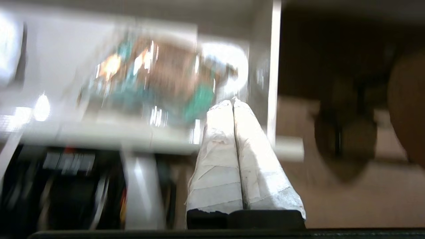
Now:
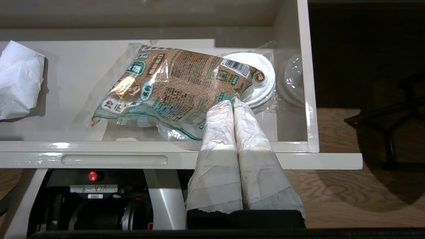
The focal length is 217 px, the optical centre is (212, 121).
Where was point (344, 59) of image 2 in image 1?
[314, 55]
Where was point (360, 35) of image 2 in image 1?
[331, 34]
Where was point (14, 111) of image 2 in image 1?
out of view
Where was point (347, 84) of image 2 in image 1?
[314, 78]
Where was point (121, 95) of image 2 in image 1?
[108, 75]
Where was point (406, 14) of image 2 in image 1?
[372, 20]
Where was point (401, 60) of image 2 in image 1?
[361, 62]
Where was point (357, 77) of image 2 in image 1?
[323, 73]
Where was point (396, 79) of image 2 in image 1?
[354, 79]
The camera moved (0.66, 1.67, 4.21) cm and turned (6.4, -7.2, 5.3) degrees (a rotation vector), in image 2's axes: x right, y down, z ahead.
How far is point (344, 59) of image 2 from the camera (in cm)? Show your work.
Match in image 1: (314, 55)
Lens distortion: small
Corrected for the turn = (314, 55) rotated by (-6.4, 7.2, -5.3) degrees = (340, 67)
Parallax in y = 67 − 59 = 8 px, too small to triangulate
Estimated depth ≈ 84.3 cm
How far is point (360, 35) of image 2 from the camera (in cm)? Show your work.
Match in image 1: (331, 34)
Lens distortion: small
Corrected for the turn = (331, 34) rotated by (-6.4, 7.2, -5.3) degrees = (355, 43)
Parallax in y = 43 − 35 = 8 px, too small to triangulate
Estimated depth ≈ 86.1 cm
